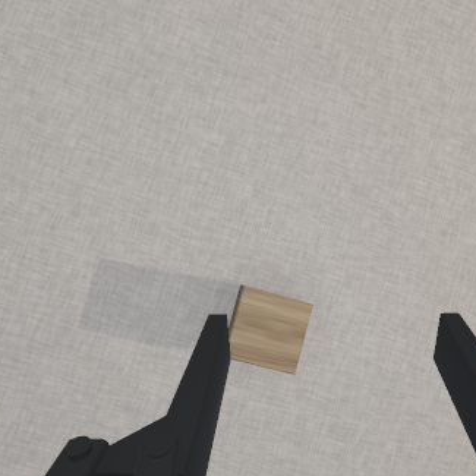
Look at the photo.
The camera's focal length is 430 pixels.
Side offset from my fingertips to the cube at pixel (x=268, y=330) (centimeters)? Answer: 2.8 centimeters to the left
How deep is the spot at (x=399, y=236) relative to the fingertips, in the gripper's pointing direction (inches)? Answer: 9.5 inches
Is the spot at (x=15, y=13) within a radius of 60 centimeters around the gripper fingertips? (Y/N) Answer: Y
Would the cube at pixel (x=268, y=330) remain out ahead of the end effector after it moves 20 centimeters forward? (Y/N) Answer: N
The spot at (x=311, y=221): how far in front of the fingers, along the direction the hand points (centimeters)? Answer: 23.4 centimeters
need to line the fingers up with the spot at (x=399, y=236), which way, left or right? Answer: right
